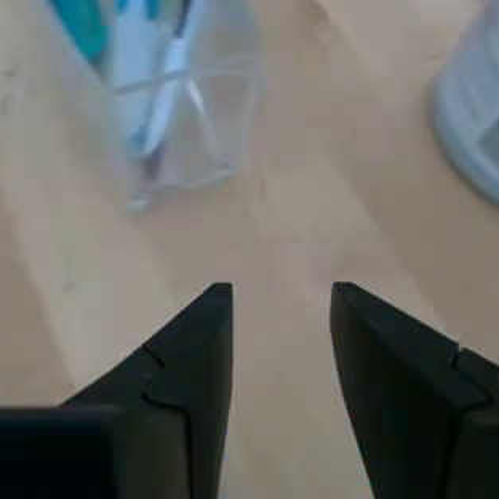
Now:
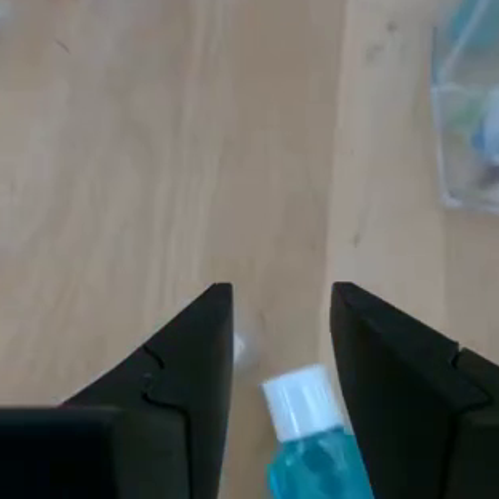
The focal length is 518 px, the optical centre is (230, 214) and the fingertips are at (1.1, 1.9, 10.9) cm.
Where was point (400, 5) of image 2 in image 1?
[10, 53]
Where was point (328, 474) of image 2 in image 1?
out of view
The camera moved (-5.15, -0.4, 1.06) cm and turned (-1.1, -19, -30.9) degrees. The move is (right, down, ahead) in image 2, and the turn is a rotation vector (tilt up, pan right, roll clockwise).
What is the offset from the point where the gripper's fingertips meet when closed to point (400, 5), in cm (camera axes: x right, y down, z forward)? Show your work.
Same point in image 1: (10, 53)
Lens distortion: small
Without the rotation = (10, 53) rotated by (1.1, 19, 30.9) degrees = (294, 9)
Parallax in x = 294 - 400 = -106 px
Pixels from centre = 294 - 230 = 64 px
Depth = (focal length · move right - pixels from centre · move ahead) / parallax = (518 · (-5.15) - 64 · 1.06) / (-106) = (-2667.7 - 67.84) / (-106) = -2735.54 / (-106) = 25.8 cm
Right of the camera = (x - centre x) · depth / focal length = (400 - 230) · 25.8 / 518 = 8.5 cm
Down from the camera = (y - centre y) · depth / focal length = (5 - 214) · 25.8 / 518 = -10.4 cm
Offset = (right, down, depth) - fingertips = (8.5, -10.4, 25.8) - (1.1, 1.9, 10.9) = (7.4, -12.3, 14.9) cm
Would closing now pinch that exact spot? no
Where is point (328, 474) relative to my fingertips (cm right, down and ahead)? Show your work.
Same point in image 1: out of view, so can't triangulate
Depth ≈ 15.5 cm
Right of the camera = (x - centre x) · depth / focal length = (328 - 230) · 15.5 / 518 = 2.9 cm
Down from the camera = (y - centre y) · depth / focal length = (474 - 214) · 15.5 / 518 = 7.8 cm
Offset = (right, down, depth) - fingertips = (2.9, 7.8, 15.5) - (1.1, 1.9, 10.9) = (1.8, 5.9, 4.6) cm
Would closing now pinch that exact spot? no
